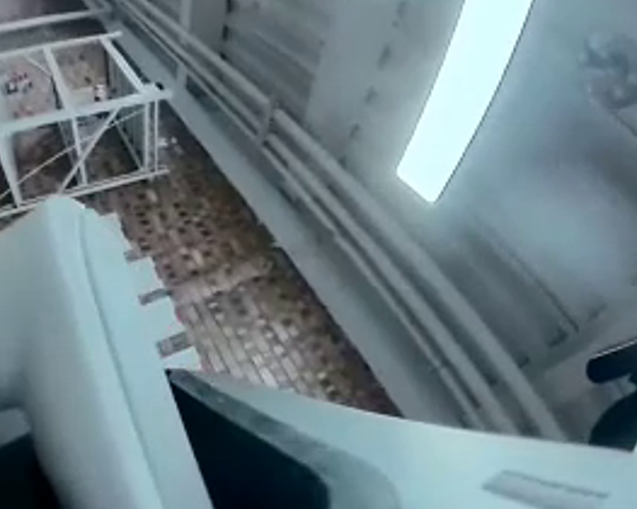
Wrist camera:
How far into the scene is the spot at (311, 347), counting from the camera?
73.3 in
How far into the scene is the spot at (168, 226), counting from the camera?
77.1 in
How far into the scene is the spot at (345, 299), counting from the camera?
82.6 in
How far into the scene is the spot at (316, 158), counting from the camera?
77.0 in
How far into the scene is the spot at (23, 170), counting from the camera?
70.0 in
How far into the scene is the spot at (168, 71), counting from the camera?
120.9 in
